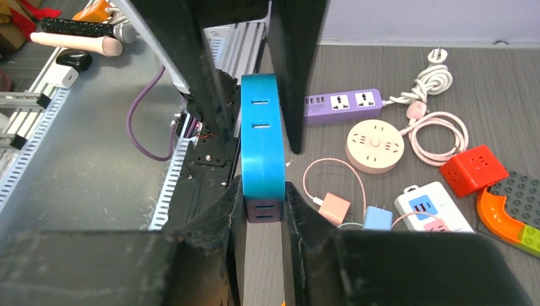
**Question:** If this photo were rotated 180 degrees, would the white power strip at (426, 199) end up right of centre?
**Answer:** No.

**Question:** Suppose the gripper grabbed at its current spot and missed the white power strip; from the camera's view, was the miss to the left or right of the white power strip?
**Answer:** Left.

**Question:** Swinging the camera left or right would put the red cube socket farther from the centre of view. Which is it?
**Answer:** Left.

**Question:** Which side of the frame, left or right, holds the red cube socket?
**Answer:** Right.

